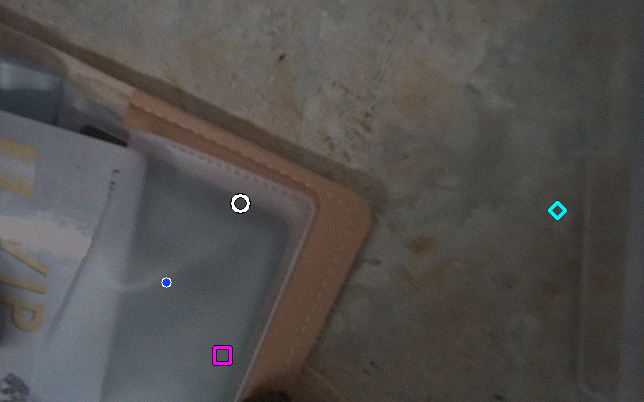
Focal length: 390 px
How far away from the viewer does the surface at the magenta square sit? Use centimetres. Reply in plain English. 9.8 cm.
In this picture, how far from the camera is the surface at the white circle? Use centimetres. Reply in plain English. About 8.8 cm from the camera.
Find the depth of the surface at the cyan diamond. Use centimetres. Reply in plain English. It's roughly 8.7 cm from the lens.
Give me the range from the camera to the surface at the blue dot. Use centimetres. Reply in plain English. 9.3 cm, roughly.
